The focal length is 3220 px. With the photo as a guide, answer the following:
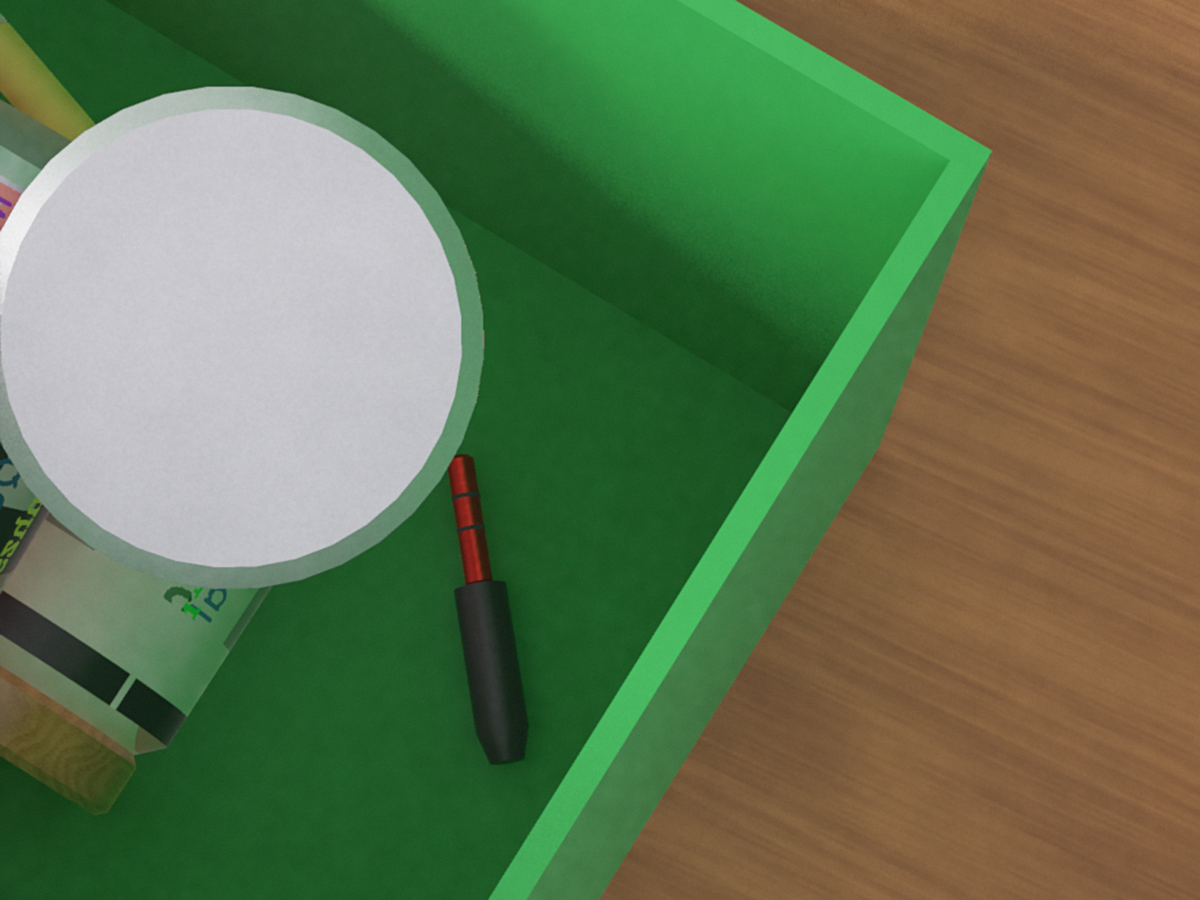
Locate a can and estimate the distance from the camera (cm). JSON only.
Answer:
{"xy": [234, 337], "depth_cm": 54.0}

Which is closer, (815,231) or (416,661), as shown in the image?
(815,231)

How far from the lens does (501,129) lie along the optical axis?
2.139 feet

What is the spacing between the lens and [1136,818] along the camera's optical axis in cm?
71.1

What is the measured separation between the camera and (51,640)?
0.642 metres

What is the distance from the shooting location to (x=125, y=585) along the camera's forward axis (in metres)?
0.648

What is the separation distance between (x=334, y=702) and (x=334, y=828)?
28 millimetres

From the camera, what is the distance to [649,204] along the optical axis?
63.9 centimetres

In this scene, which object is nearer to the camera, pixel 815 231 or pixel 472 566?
pixel 815 231

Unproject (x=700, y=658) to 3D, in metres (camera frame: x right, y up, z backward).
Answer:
(0.017, -0.036, -0.555)

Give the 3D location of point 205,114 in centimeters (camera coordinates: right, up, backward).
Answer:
(-6.6, 5.6, -53.8)

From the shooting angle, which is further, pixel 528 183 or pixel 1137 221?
pixel 1137 221

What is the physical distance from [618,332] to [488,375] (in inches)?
1.23

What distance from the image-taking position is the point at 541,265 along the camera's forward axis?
2.412 ft

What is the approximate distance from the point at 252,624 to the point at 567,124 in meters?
0.157

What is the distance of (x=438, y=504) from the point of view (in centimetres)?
72.4

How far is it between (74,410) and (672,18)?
0.119m

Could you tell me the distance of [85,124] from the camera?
651 millimetres
